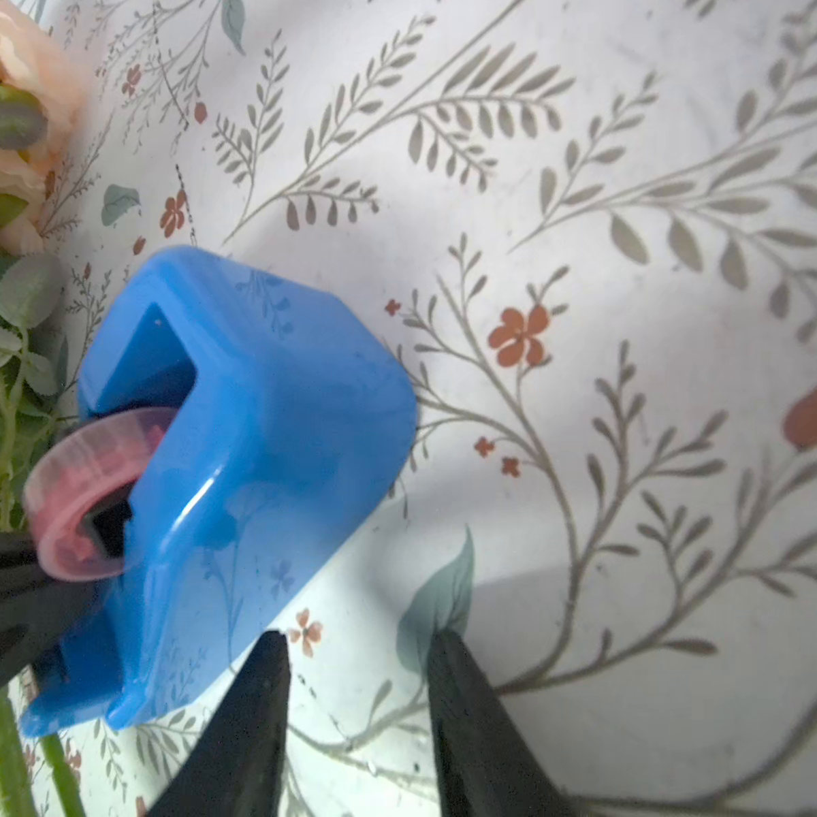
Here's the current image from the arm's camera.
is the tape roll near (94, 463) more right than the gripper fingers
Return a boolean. false
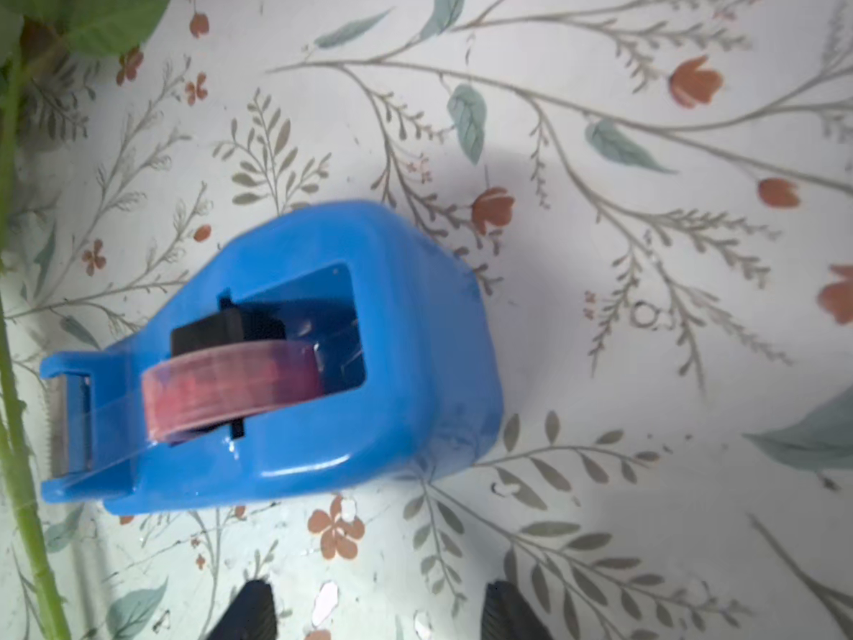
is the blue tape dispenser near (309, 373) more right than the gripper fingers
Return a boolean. false
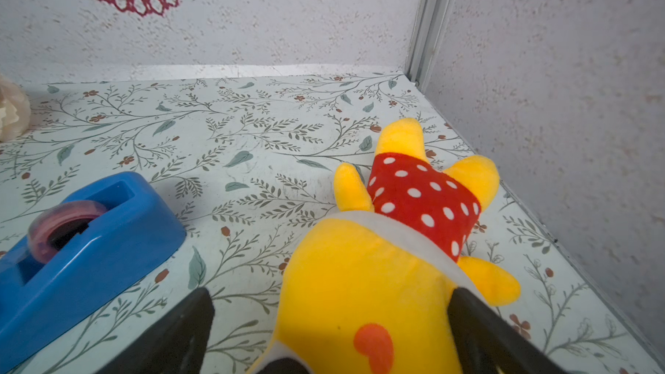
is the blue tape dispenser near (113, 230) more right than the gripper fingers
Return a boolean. false
